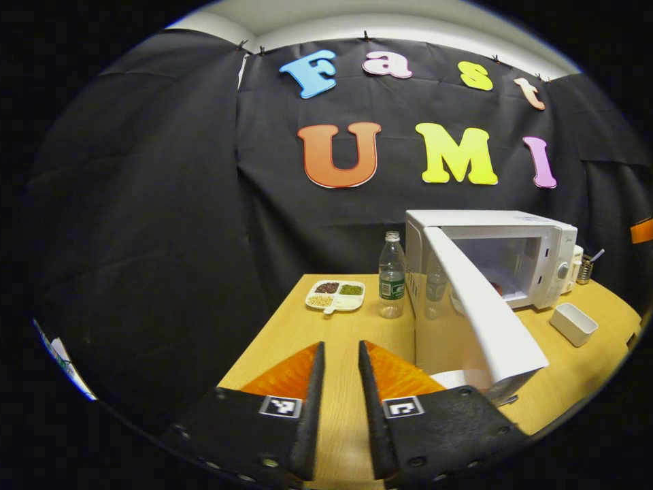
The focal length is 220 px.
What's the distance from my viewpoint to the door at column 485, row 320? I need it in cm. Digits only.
9.4
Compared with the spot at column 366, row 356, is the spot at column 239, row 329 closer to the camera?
no
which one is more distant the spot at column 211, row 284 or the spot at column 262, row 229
spot at column 262, row 229
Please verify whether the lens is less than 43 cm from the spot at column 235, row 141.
no
